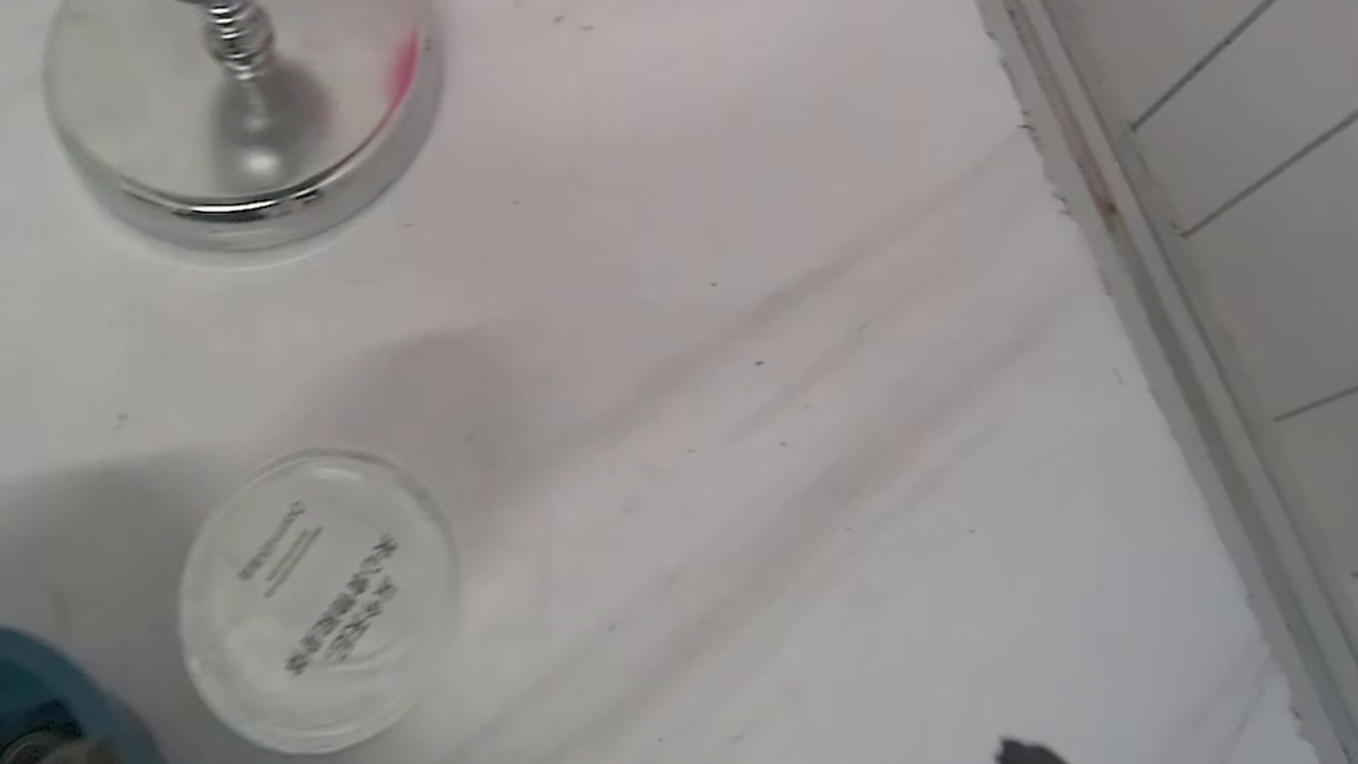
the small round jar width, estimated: 0.069 m
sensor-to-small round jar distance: 0.227 m
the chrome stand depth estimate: 0.328 m
